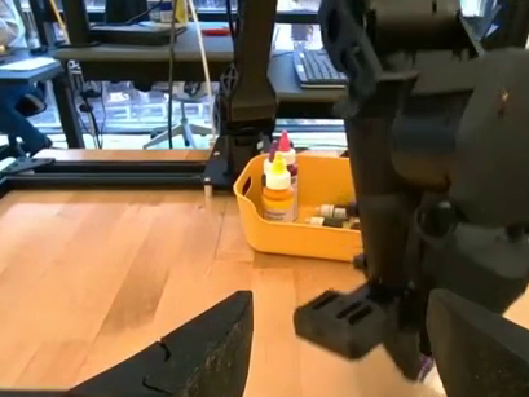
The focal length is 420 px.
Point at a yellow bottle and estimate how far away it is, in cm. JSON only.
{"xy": [277, 192], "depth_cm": 47.5}
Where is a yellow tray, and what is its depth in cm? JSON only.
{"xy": [303, 239], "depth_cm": 46.8}
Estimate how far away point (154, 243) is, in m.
0.519
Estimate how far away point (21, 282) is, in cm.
44.8
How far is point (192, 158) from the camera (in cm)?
73.0
